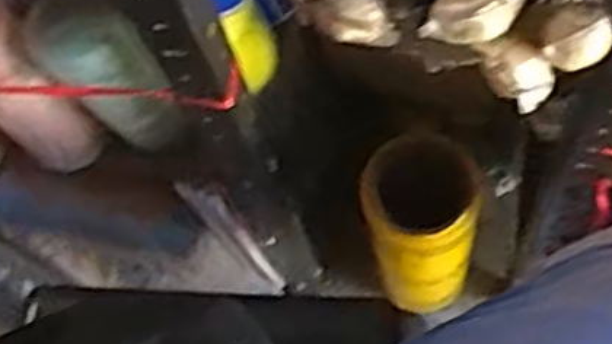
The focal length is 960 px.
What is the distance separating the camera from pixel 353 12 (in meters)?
0.449

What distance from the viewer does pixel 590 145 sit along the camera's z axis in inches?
22.80

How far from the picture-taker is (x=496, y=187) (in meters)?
1.122

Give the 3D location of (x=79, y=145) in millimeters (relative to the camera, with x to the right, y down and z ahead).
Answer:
(-163, -19, 705)

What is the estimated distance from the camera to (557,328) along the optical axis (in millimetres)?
561

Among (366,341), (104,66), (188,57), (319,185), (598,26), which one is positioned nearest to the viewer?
(598,26)

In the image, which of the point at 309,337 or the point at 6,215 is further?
the point at 6,215

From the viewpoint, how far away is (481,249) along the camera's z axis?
1087mm

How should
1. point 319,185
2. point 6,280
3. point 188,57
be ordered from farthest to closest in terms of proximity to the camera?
point 319,185
point 6,280
point 188,57

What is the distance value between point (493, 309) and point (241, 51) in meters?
0.254

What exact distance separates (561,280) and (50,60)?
0.346m

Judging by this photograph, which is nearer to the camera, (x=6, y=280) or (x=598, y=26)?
(x=598, y=26)

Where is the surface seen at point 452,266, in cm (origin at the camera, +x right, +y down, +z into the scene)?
(14.0, 9.0, 91.1)

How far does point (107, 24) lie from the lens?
596mm

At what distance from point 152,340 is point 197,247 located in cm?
33.9

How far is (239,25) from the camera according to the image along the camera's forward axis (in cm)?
67.8

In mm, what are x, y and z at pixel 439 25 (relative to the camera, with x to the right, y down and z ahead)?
(61, -67, 437)

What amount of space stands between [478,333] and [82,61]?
0.294 meters

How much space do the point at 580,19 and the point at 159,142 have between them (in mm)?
368

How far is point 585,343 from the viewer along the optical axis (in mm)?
547

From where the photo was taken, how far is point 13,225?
0.827 m

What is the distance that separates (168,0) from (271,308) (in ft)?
0.925

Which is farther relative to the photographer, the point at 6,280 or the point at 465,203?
the point at 6,280
